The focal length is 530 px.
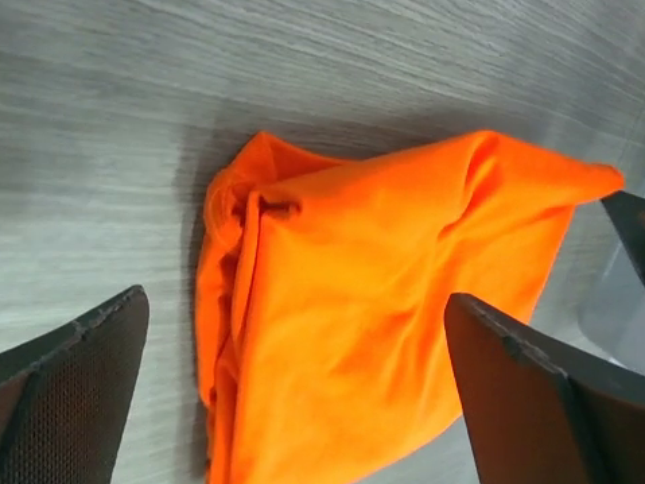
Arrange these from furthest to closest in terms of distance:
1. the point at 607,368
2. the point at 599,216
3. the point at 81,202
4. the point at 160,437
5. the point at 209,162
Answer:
the point at 599,216 → the point at 160,437 → the point at 209,162 → the point at 81,202 → the point at 607,368

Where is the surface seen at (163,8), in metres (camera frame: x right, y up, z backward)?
(-0.051, 0.074, -0.165)

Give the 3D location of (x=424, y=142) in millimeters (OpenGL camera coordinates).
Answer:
(53, 52, -276)

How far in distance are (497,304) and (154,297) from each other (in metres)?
0.215

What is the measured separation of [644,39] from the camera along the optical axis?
0.386m

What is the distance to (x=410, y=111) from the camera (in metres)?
0.258

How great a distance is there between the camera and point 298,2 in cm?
19.4

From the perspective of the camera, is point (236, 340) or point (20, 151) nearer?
point (20, 151)

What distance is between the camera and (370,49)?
226 mm

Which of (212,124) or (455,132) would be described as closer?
(212,124)

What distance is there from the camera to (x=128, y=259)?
0.195 m

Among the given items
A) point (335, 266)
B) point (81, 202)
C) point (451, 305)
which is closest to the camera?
point (451, 305)

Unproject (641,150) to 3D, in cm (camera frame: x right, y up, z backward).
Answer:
(28.6, 8.2, -47.3)

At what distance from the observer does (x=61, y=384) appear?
0.093 m

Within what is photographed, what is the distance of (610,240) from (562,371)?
49.5 centimetres

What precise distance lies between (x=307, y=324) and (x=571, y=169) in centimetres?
17.3

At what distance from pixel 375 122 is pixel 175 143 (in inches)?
3.90

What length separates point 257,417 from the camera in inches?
9.01

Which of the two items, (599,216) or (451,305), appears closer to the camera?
(451,305)

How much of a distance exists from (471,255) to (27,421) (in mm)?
257

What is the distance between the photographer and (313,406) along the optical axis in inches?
9.94

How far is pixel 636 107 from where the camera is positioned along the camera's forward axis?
0.426m

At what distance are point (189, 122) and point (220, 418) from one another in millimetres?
132
